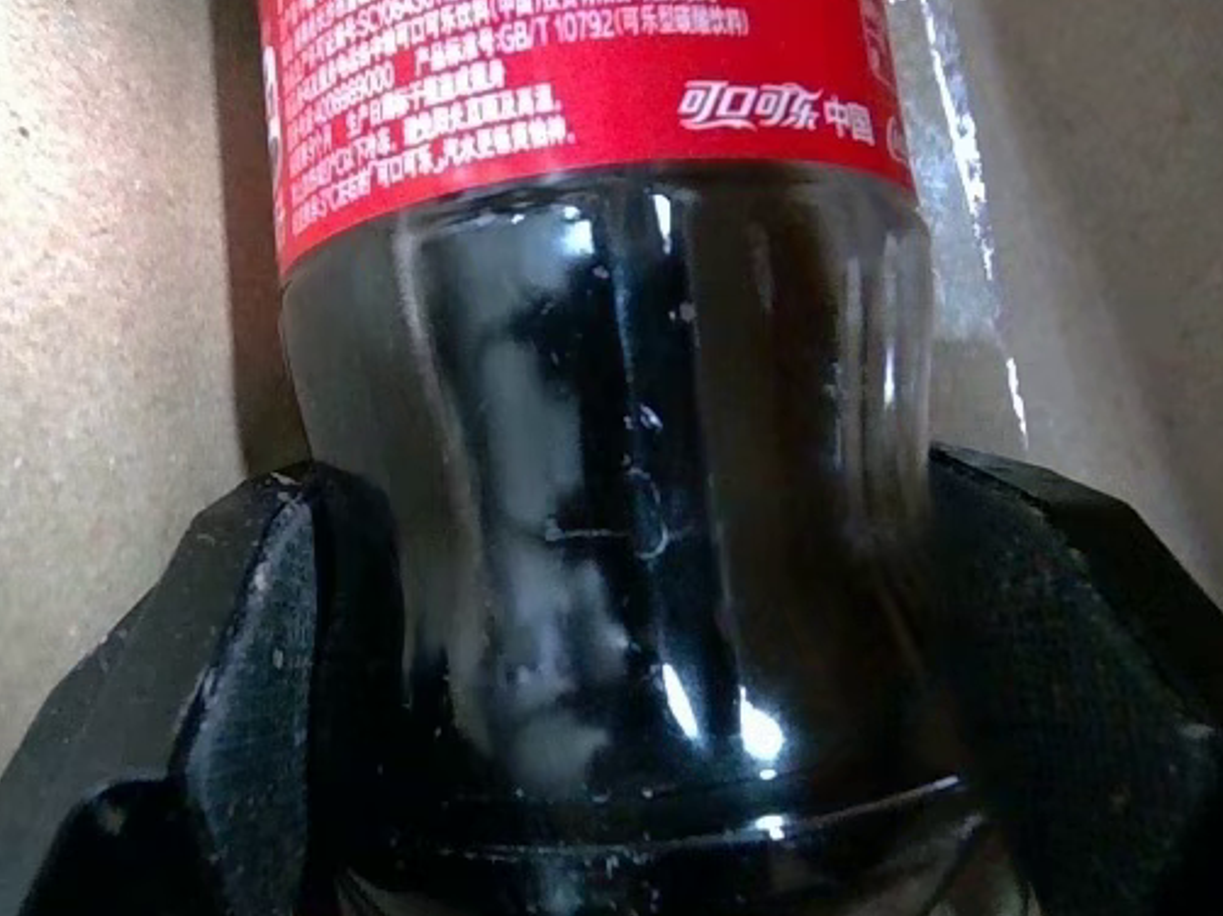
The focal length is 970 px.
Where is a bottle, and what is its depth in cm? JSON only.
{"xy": [602, 244], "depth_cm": 7.6}
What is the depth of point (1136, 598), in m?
0.068
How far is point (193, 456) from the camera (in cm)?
9.8
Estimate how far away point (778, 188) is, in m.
0.079
